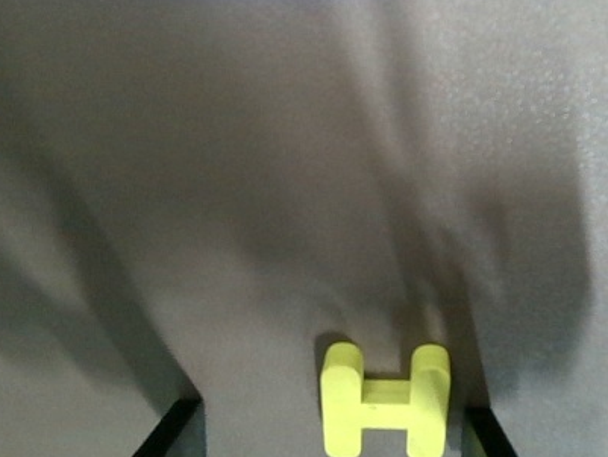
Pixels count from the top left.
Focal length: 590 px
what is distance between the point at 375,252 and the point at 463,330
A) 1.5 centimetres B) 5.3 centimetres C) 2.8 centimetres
C
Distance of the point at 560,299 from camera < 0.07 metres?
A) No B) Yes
A
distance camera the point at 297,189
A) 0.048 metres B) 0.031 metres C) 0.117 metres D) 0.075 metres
C
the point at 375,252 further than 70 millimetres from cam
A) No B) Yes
B
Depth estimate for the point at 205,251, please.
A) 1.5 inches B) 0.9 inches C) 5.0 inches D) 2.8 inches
C
